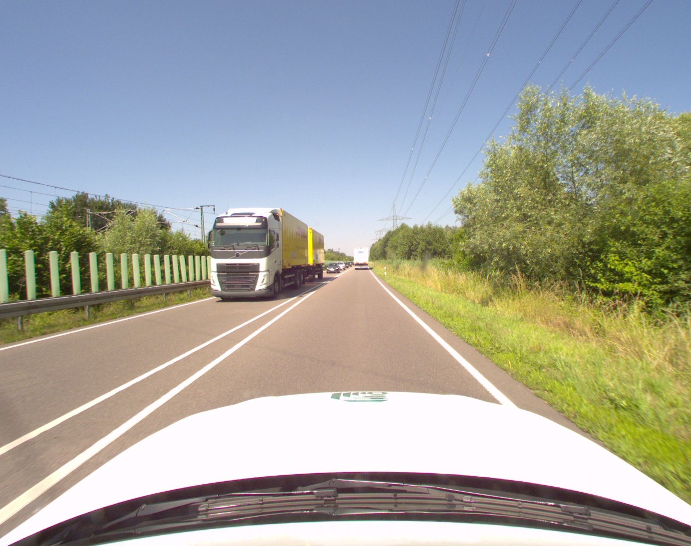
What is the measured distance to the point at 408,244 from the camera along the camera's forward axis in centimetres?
4678

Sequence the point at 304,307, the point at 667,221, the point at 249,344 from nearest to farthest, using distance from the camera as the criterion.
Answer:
1. the point at 249,344
2. the point at 667,221
3. the point at 304,307

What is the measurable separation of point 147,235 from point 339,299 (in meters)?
11.4

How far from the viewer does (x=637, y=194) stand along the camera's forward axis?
8.17 metres

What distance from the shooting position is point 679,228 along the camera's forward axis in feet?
23.0

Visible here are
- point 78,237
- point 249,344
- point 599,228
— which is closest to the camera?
point 249,344

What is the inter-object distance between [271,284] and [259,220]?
2.77m

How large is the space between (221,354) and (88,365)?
6.42ft

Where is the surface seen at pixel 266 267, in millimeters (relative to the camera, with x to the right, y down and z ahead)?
(-3351, -257, 14842)

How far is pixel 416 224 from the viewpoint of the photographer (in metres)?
47.8

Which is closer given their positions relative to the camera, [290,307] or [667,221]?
[667,221]

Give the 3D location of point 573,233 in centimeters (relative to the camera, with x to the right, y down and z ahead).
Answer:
(653, -113, 980)

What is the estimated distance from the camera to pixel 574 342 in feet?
19.8

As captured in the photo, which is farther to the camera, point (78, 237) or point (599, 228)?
point (78, 237)

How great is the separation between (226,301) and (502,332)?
36.2 ft

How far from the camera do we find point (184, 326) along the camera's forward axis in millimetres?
8687

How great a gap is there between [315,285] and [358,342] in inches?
631

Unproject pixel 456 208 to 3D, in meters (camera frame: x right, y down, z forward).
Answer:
(6.38, -3.66, 19.83)

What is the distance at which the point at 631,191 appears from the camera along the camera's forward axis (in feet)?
28.2

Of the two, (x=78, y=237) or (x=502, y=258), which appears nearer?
(x=502, y=258)

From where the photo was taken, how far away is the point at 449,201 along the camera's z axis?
761 inches

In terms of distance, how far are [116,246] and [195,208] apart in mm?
21628

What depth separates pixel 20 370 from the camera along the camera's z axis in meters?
5.40
